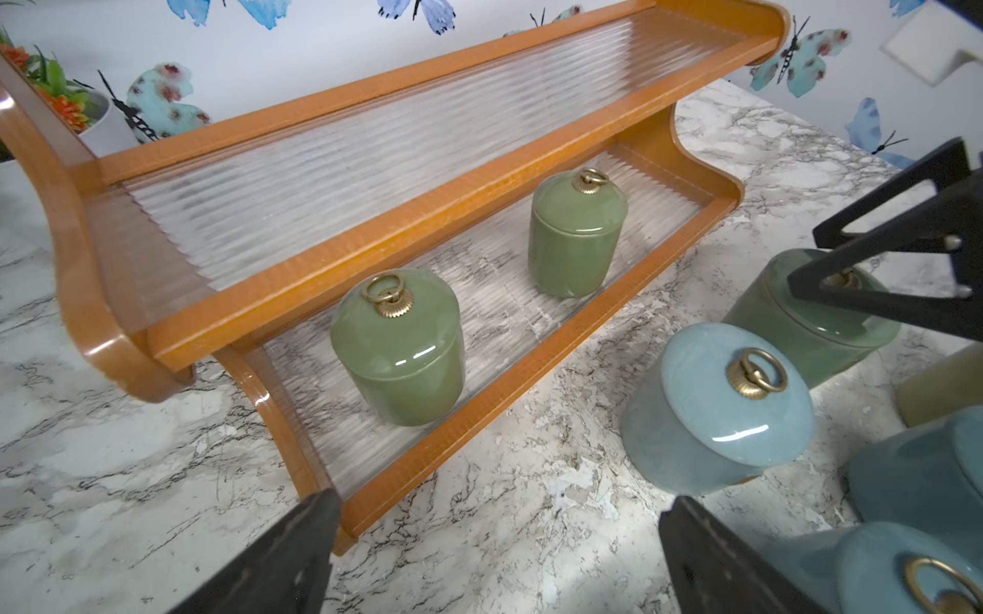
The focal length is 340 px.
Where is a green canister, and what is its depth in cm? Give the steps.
Position in the image: (397, 335)
Endpoints: (352, 379), (459, 312)
Span in pixels = sqrt((459 - 352)**2 + (379 - 312)**2) = 126 px
Actual span ~ 6.7 cm
Distance = focal length * actual span / span in pixels = 340 * 6.7 / 126 = 18.1 cm
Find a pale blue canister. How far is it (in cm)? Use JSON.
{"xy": [875, 568], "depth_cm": 14.4}
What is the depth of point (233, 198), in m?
0.172
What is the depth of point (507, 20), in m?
0.510
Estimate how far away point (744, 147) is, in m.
0.502
